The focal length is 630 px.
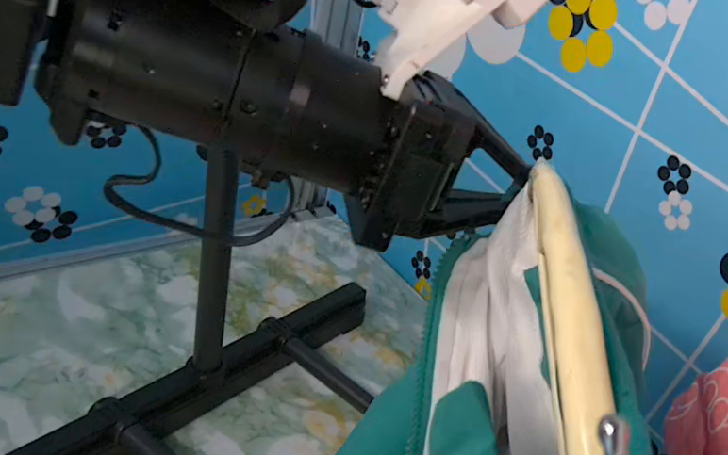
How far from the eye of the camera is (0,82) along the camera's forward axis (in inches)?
10.42

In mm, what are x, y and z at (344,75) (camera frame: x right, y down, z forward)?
(-5, -61, 294)

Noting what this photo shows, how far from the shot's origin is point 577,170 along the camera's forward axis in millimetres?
680

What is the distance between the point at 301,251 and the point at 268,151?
61.2 cm

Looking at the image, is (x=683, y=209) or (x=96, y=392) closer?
(x=683, y=209)

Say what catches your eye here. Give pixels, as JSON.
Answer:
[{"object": "cream hanger", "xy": [575, 362]}]

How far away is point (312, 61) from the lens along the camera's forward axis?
0.291 metres

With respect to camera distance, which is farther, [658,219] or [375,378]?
[375,378]

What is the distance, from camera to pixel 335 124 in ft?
0.956

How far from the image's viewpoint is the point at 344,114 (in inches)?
11.49

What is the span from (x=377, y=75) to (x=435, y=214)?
0.065 meters

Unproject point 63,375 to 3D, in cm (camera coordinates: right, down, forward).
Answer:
(-24.5, 12.5, 69.9)

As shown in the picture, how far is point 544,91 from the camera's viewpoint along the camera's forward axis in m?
0.699

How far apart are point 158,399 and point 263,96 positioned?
42.3 centimetres

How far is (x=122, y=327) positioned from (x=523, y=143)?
446 millimetres

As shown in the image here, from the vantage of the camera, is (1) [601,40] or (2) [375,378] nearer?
(1) [601,40]

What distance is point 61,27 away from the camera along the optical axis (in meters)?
0.278

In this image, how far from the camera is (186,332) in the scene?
2.501 ft
